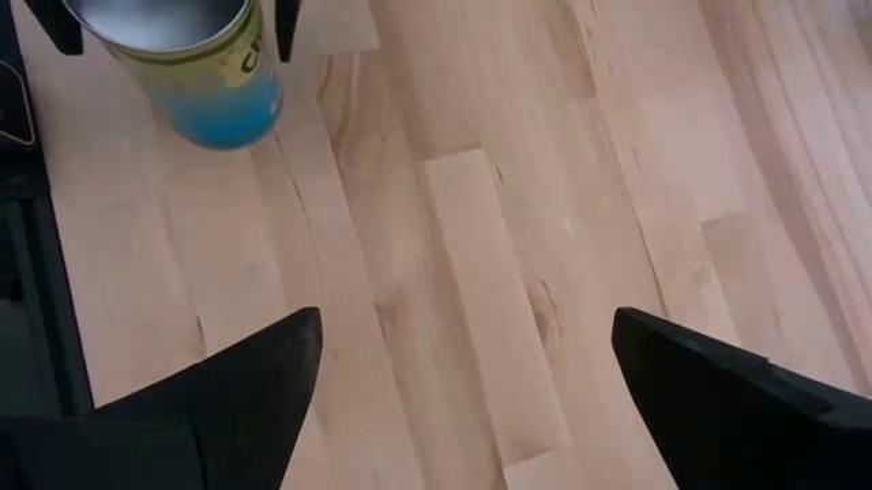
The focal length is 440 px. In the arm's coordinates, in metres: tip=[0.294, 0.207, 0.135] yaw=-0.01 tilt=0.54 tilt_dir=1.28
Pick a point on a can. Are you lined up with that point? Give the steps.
Can: pixel (188, 46)
Where the gripper would land: (409, 320)
Gap right in the picture ≈ -0.093 m
Gap up in the picture ≈ 0.099 m
Picture right, in the arm's axes = (cos(yaw), sin(yaw)) = (cos(-0.01), sin(-0.01)) = (1.000, -0.010)
Picture up, in the arm's axes = (-sin(yaw), cos(yaw)) = (0.010, 1.000)
Move = gap right * picture right + gap up * picture up = -0.093 * (1.000, -0.010) + 0.099 * (0.010, 1.000) = (-0.092, 0.100) m
New position = tip + move = (0.294, 0.207) + (-0.092, 0.100) = (0.202, 0.307) m
Distance to move = sqrt((-0.092)^2 + 0.100^2) = 0.136 m
Lined up (within 0.02 m)? 0.136 >= 0.02, so no
